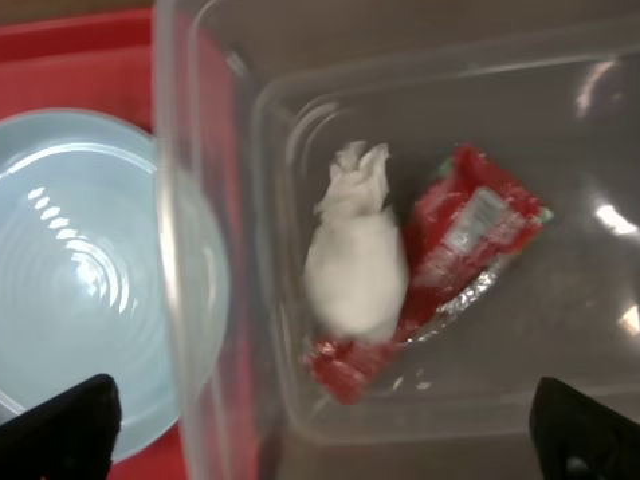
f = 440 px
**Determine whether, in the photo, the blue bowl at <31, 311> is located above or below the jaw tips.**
above

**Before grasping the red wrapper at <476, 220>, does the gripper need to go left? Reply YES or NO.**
NO

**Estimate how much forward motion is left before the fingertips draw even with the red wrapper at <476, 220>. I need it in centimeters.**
12.0cm

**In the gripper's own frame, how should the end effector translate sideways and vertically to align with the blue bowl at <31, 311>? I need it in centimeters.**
16.2cm left, 6.5cm down

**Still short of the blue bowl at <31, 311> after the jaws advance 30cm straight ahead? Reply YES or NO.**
NO

